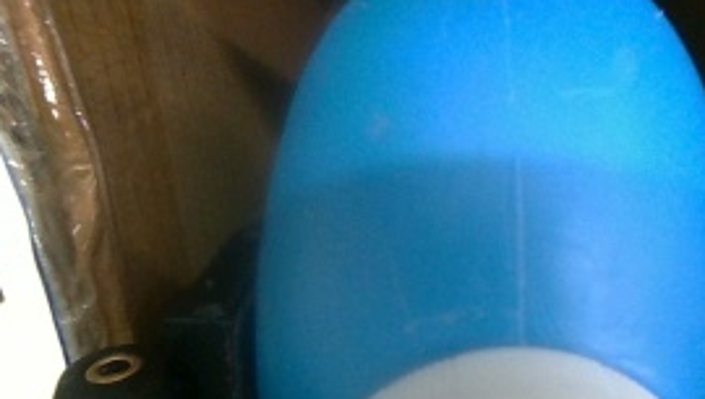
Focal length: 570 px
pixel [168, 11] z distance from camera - 86 mm
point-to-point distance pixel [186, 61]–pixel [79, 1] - 27 mm
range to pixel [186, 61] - 91 mm
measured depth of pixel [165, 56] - 84 mm
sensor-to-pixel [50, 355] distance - 296 mm
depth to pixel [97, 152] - 66 mm
